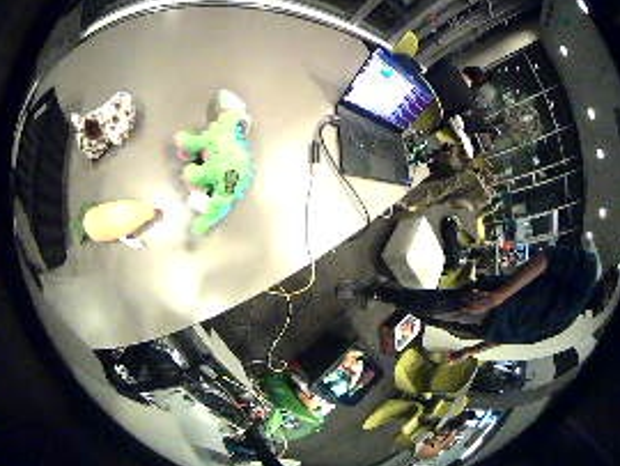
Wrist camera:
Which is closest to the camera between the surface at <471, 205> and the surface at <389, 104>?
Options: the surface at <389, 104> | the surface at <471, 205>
the surface at <389, 104>

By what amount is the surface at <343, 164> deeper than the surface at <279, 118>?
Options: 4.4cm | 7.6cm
7.6cm

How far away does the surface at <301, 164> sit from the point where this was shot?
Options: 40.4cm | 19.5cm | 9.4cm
40.4cm

